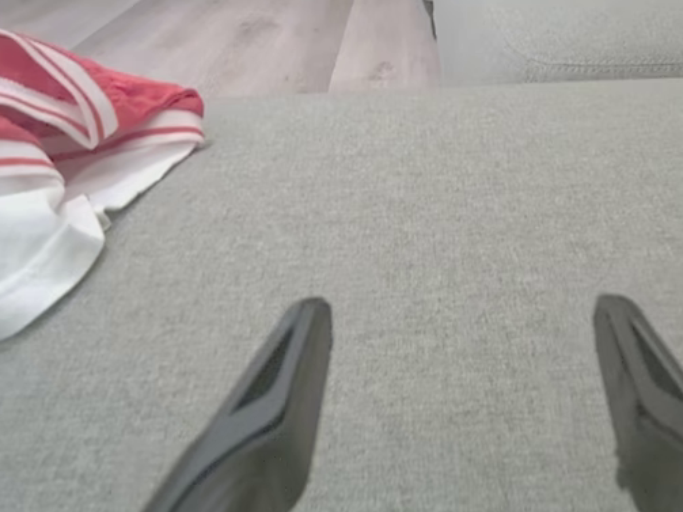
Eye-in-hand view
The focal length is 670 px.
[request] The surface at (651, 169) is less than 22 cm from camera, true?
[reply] No.
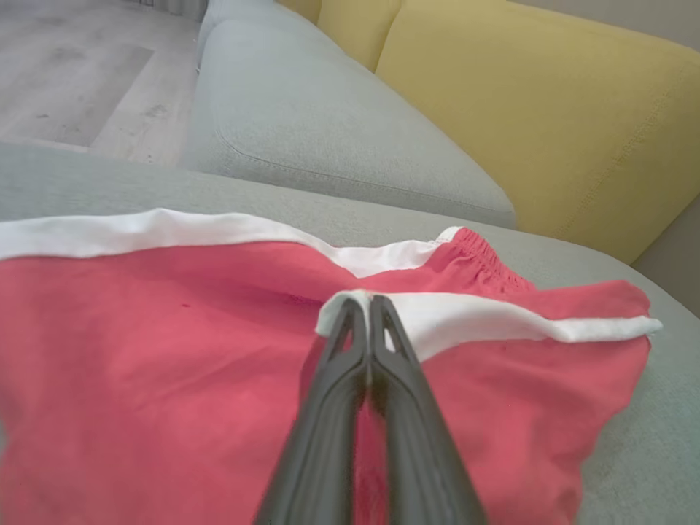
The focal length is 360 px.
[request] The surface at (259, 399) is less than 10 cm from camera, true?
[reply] No.
